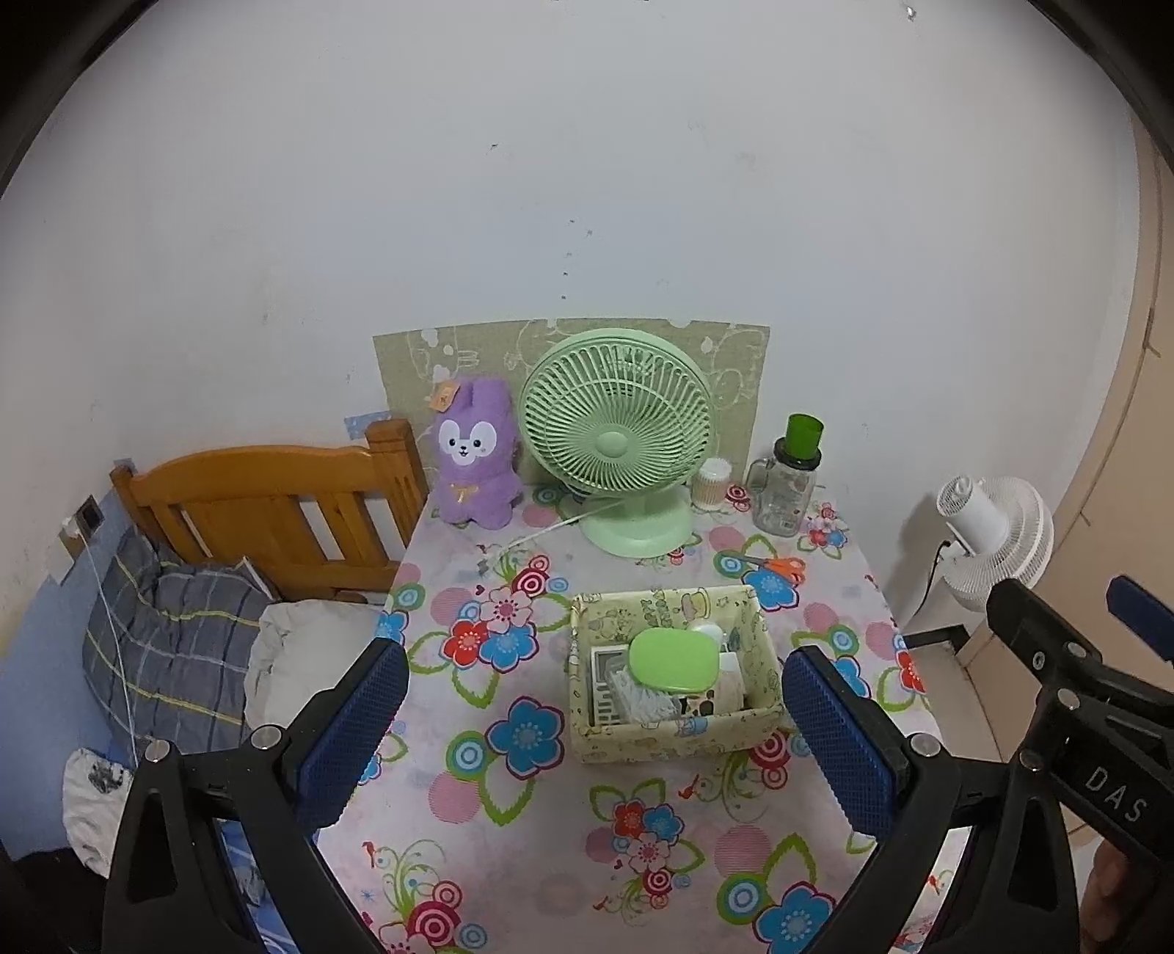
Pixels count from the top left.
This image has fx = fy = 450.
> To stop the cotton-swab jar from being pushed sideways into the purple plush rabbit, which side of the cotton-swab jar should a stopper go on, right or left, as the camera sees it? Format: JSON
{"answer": "left"}
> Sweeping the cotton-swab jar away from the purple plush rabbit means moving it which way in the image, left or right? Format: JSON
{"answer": "right"}
